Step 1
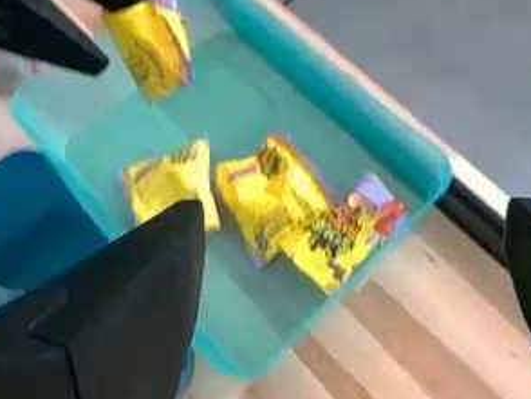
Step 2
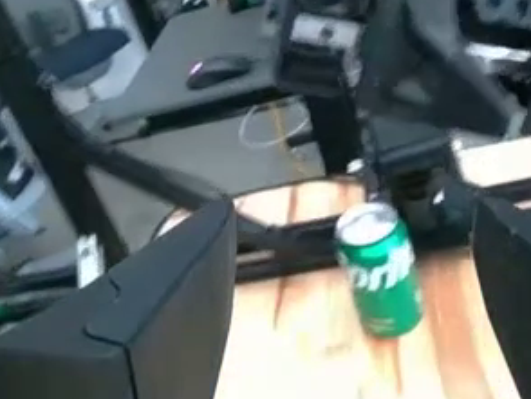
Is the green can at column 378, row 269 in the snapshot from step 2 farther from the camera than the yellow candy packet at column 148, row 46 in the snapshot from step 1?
Yep.
